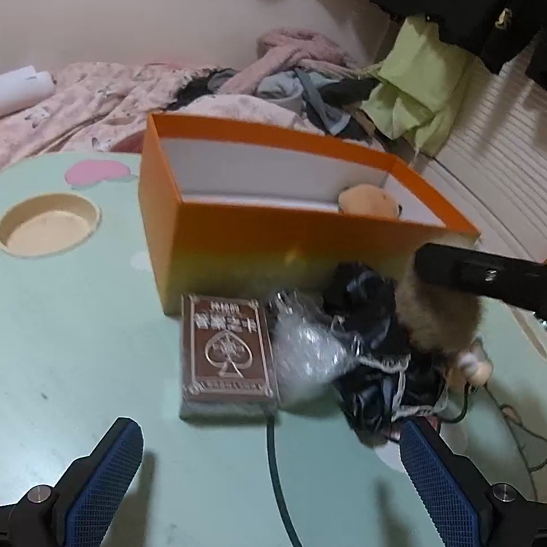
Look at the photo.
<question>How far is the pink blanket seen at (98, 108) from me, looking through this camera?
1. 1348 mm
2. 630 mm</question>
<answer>2</answer>
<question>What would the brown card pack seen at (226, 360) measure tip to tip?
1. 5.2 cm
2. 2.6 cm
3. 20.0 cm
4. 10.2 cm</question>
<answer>1</answer>
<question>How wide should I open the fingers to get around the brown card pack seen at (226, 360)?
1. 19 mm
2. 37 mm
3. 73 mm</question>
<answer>2</answer>
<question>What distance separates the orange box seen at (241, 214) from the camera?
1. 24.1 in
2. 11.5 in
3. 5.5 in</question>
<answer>3</answer>
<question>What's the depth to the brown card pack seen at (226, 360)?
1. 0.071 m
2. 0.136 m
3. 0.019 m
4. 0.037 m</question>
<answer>2</answer>
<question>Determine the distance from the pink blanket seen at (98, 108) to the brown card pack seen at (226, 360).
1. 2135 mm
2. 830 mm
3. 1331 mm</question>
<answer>2</answer>
